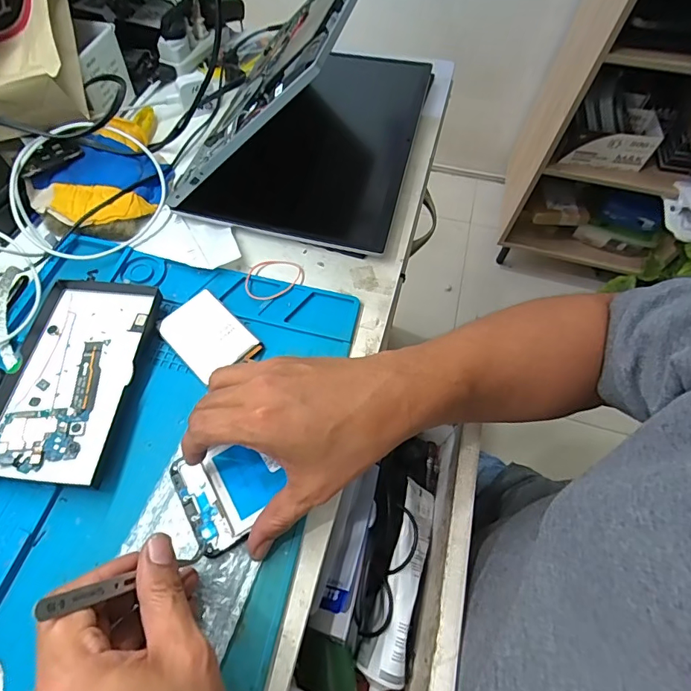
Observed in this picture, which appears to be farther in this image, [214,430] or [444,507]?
[444,507]

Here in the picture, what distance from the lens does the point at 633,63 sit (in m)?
0.864

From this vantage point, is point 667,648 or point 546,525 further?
point 546,525

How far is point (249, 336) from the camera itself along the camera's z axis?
0.395 m

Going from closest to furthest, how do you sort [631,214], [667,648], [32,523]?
[667,648] → [32,523] → [631,214]

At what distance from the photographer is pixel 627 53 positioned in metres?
0.835

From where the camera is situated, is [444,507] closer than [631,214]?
Yes

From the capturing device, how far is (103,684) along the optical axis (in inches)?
7.73

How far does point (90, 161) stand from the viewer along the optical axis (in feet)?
1.517

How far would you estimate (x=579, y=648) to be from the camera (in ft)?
0.891

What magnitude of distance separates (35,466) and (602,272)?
145.3 cm

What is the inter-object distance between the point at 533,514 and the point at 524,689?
13.9 centimetres

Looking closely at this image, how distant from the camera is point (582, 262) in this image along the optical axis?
1315mm

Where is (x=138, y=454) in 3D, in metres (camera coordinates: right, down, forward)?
(-0.168, 0.086, 0.347)

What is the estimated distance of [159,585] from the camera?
24.5 cm

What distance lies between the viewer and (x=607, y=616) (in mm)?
265

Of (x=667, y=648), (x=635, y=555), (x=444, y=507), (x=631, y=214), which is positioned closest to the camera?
(x=667, y=648)

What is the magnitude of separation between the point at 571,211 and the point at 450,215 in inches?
16.16

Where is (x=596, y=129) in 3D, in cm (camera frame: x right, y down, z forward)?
(54.1, -48.0, 101.1)

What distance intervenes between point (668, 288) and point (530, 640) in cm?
25.0

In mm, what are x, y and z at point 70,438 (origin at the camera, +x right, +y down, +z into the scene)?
(-218, 72, 334)

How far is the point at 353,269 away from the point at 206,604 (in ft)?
1.010

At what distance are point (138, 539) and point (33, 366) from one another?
0.178 meters
